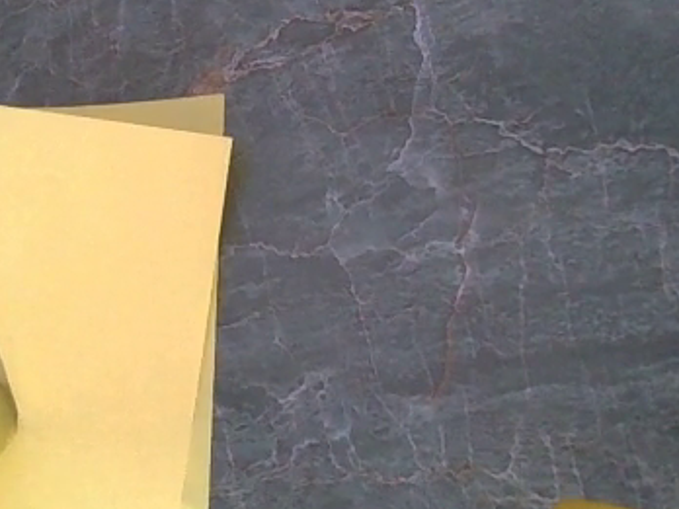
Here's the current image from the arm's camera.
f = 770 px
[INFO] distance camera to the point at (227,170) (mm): 198
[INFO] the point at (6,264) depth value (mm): 191
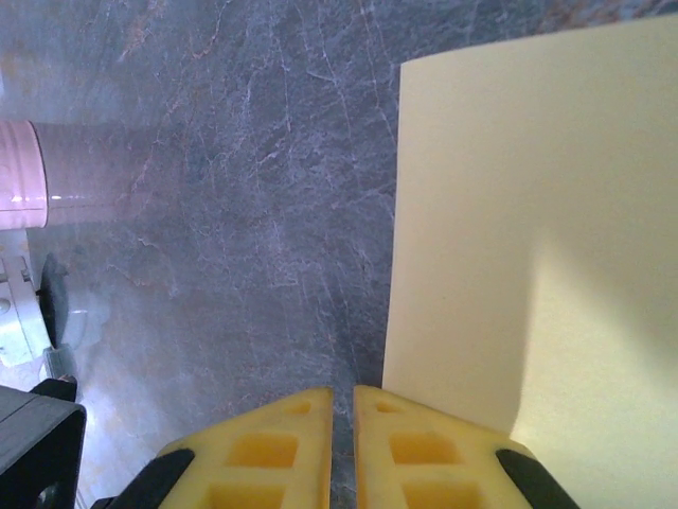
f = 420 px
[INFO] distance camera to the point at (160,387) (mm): 200
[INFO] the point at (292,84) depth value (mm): 99
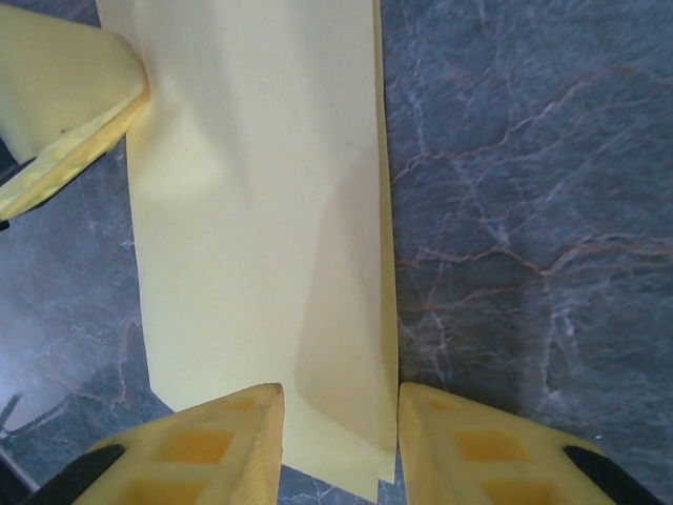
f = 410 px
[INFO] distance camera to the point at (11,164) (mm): 91
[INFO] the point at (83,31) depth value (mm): 101
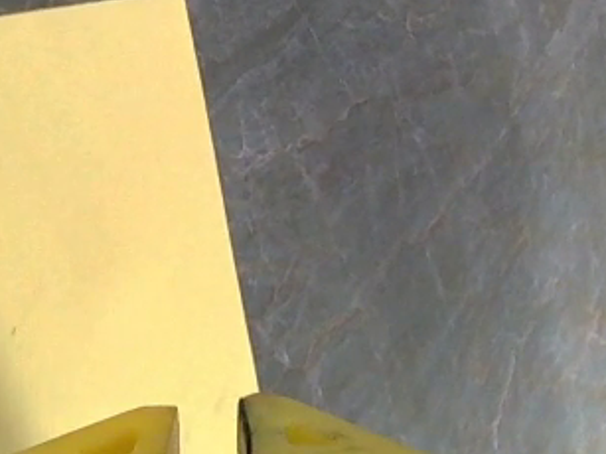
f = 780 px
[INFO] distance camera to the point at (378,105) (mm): 246
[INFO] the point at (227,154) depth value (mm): 190
